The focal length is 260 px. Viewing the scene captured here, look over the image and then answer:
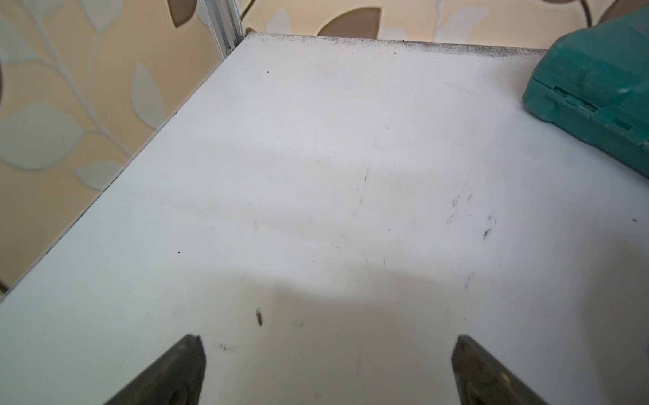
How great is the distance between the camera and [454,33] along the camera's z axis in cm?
34.7

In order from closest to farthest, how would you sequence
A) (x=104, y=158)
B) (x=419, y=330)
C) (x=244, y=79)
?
(x=419, y=330), (x=104, y=158), (x=244, y=79)

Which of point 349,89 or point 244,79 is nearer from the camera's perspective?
point 349,89

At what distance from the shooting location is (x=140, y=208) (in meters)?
0.213

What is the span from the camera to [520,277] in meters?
0.157

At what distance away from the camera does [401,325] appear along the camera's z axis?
5.80 inches

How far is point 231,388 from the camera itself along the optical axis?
0.136 metres

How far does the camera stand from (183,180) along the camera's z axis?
0.227 metres

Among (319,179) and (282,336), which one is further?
(319,179)

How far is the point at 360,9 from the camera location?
1.188 ft

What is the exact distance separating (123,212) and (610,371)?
0.330m

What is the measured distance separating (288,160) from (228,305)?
123 millimetres

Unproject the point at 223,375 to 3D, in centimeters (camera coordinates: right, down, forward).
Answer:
(-5.6, 8.9, 14.0)

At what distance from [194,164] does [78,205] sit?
0.126 meters

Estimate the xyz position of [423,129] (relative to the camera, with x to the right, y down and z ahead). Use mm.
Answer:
(95, -65, 242)

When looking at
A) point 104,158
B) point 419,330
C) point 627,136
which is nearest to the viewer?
point 419,330

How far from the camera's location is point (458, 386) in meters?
0.090

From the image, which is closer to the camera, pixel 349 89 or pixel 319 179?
pixel 319 179

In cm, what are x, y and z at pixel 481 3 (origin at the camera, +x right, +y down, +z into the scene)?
(19.8, -23.5, 32.0)

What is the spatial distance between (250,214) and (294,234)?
4.1cm

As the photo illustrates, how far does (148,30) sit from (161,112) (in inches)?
3.33

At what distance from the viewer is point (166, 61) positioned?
0.324 meters

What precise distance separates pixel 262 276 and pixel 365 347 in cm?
7.7
